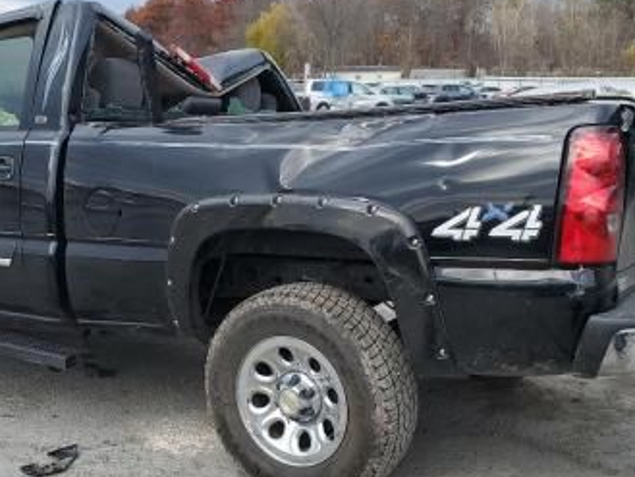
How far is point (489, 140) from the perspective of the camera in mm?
3399

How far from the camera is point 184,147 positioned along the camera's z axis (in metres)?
4.04

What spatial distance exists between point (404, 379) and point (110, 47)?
2.26 metres

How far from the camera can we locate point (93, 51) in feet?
15.3

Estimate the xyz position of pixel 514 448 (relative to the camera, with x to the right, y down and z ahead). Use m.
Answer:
(0.88, 0.95, 4.54)

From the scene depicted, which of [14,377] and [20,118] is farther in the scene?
[14,377]

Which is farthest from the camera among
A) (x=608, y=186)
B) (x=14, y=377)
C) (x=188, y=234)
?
(x=14, y=377)

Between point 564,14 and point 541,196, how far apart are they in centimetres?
6652

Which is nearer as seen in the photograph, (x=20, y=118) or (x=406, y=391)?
(x=406, y=391)

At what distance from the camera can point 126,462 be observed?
426 centimetres

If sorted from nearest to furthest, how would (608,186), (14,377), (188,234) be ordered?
(608,186) < (188,234) < (14,377)

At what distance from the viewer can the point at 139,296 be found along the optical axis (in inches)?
166

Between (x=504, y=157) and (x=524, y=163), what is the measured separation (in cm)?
7

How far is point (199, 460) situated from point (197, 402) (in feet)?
2.53

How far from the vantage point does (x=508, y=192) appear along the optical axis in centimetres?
335

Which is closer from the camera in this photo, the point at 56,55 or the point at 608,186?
the point at 608,186

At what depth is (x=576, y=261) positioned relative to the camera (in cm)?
331

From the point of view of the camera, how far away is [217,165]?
3933 mm

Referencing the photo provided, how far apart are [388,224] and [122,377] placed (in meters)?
2.45

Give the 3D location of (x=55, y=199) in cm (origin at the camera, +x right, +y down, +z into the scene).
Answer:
(-115, -17, 432)

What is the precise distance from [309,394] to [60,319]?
1.36 meters

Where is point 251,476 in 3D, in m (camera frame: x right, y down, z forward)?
(-0.26, 0.94, 3.93)

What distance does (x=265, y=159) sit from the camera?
12.5ft
